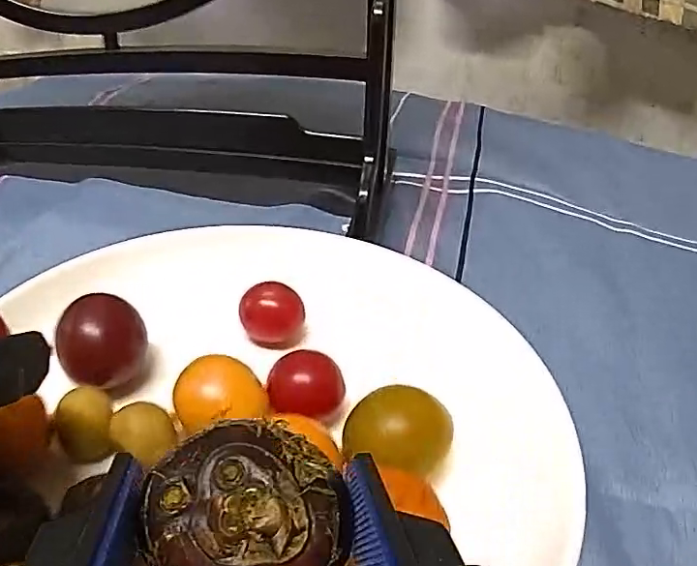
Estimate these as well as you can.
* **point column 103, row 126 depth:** 37.5 centimeters.
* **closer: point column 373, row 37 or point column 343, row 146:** Point column 373, row 37.
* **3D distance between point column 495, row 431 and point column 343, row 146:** 20.1 centimeters.
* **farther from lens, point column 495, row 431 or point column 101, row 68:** Point column 101, row 68.
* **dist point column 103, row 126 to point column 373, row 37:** 19.6 centimeters.
